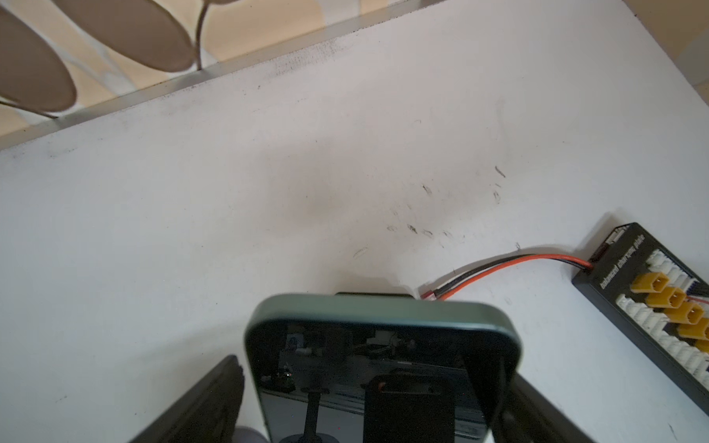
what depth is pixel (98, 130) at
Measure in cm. 28.5 centimetres
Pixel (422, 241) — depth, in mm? 235 millimetres
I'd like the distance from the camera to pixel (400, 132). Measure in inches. 10.5 inches
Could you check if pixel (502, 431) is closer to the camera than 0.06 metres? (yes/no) No
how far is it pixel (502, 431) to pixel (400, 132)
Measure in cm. 23.4 centimetres
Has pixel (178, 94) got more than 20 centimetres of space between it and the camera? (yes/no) Yes
